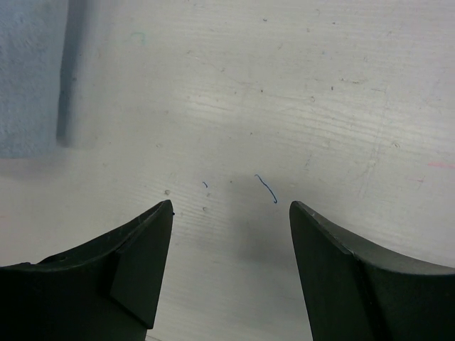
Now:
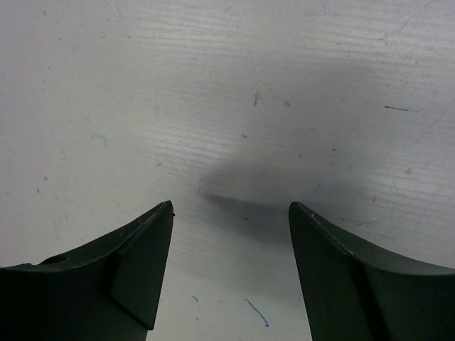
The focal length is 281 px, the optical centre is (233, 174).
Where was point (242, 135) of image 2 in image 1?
[263, 19]
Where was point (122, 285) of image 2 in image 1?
on the gripper
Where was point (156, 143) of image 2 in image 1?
[190, 34]
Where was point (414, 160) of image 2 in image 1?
[393, 24]
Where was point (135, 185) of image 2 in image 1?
[163, 73]
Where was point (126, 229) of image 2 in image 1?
on the gripper
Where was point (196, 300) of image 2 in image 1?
[206, 187]
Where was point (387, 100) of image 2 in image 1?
out of view
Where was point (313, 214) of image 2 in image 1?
on the gripper
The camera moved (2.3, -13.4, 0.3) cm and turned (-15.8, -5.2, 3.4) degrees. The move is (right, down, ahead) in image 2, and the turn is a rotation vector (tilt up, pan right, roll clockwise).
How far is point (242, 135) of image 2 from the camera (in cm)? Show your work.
Same point in image 1: (263, 19)
Lens distortion: small
With the camera's turn undone = (263, 19) rotated by (15.8, 5.2, -3.4) degrees = (285, -110)
Shift in y = -110 - 135 = -245 px
Pixels from centre = -110 - 174 = -284 px
Depth = (focal length · move down - pixels from centre · move ahead) / shift = (281 · (-13.4) - (-284) · 0.3) / (-245) = (-3765.4 - (-85.2)) / (-245) = -3680.2 / (-245) = 15.0 cm
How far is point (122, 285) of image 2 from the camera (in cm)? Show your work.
Same point in image 1: it moves with the camera, so can't triangulate
Depth ≈ 8.2 cm
